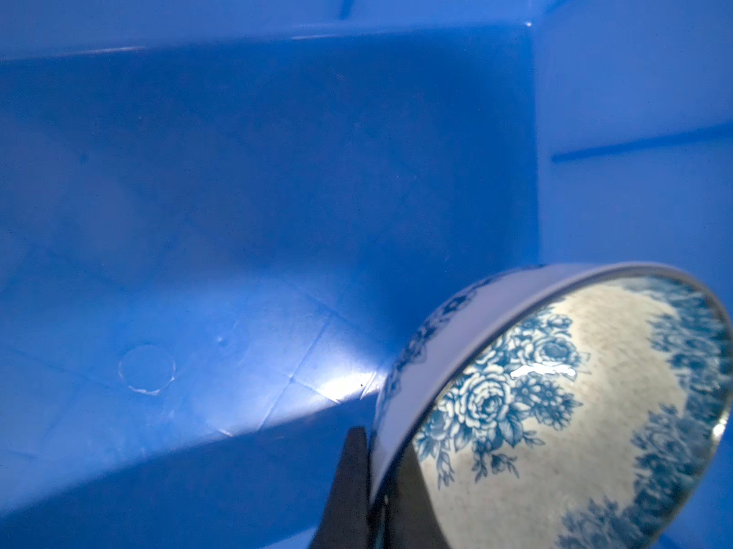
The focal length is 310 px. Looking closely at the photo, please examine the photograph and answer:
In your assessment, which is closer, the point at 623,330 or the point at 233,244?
the point at 623,330

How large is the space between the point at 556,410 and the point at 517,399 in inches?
0.60

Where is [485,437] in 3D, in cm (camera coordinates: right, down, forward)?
(5.1, 6.5, 13.2)

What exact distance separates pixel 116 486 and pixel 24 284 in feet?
0.288

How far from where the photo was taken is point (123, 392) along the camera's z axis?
5.19 inches

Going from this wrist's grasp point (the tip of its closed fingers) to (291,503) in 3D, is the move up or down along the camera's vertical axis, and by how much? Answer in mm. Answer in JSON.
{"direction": "down", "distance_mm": 60}

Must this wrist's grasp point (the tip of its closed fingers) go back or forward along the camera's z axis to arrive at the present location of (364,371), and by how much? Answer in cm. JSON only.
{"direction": "forward", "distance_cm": 6.1}

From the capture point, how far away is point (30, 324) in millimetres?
119

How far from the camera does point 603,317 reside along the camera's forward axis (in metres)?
0.104

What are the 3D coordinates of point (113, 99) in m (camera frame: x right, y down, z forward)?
(-0.091, -0.059, 0.111)

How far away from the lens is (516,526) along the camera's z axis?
0.393 ft

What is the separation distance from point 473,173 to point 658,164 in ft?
0.217

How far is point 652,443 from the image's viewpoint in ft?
0.354

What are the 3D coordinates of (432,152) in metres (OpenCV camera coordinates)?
(0.030, -0.053, 0.141)

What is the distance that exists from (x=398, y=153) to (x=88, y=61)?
116 millimetres

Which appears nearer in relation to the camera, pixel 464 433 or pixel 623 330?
pixel 623 330

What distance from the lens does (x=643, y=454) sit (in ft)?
0.360

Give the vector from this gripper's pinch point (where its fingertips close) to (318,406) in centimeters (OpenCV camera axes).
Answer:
(-2.4, 1.1, 5.9)

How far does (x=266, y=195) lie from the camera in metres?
0.129

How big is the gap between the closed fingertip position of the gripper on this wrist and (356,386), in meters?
0.062

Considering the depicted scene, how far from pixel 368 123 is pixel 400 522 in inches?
5.04

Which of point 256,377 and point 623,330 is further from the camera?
point 256,377

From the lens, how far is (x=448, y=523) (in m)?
0.119

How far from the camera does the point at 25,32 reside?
0.329ft

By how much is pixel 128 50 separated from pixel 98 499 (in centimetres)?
17.1
